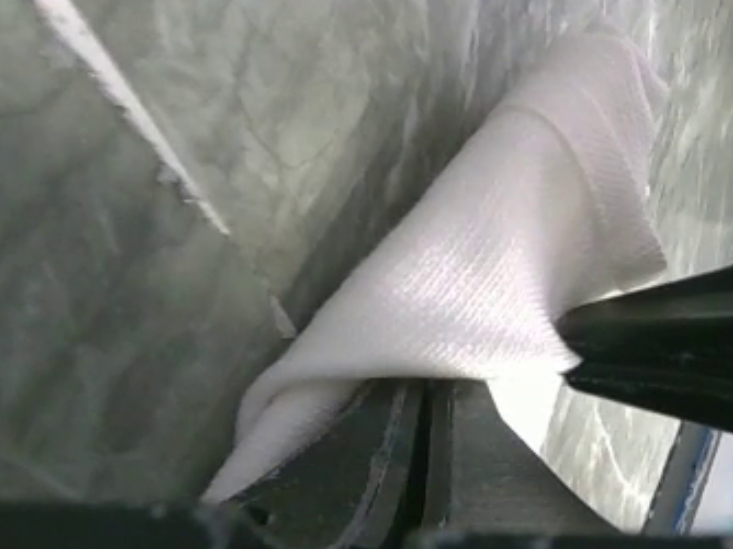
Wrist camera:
What distance separates the cloth at (529, 227) from the camera?
Answer:
about 5.2in
In the left-right direction, how far is the cloth at (529, 227) from the fingers?
Answer:
right 0.6in
